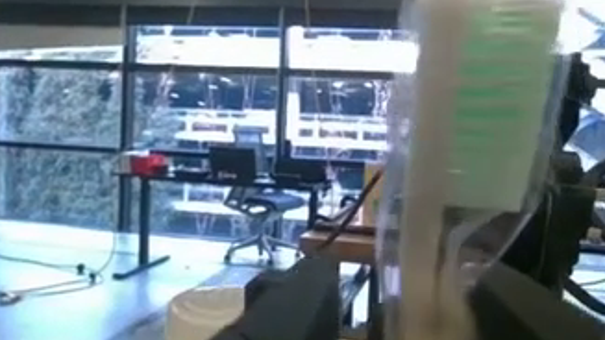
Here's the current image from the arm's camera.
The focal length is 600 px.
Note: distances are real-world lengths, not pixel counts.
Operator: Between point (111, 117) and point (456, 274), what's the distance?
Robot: Approximately 17.2 ft
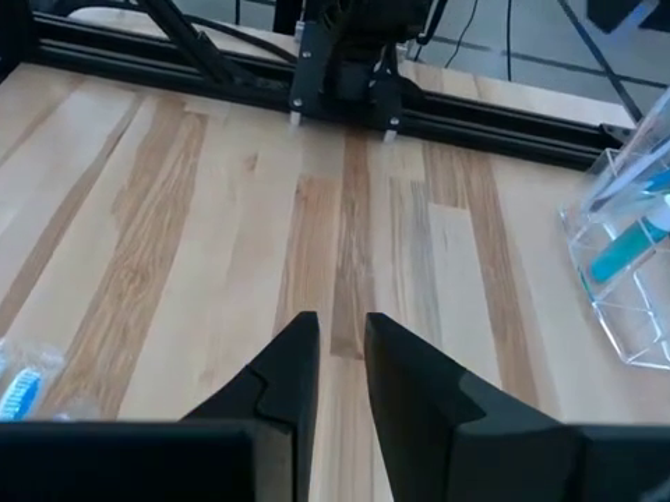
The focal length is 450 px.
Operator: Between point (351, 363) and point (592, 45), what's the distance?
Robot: Approximately 12.0 ft
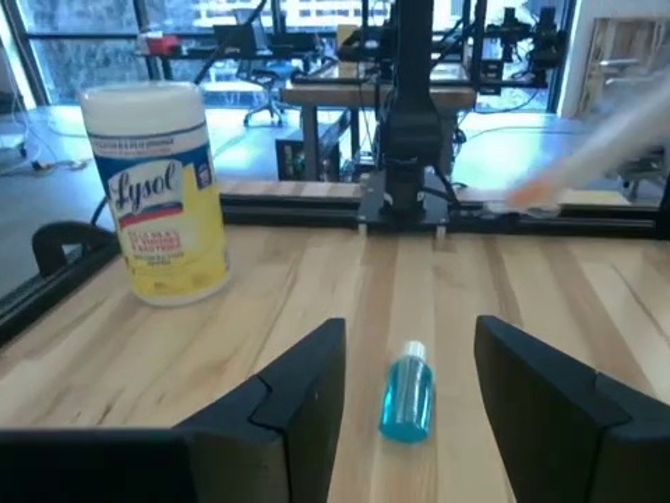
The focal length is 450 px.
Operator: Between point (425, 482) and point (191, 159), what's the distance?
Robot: Approximately 1.1 ft
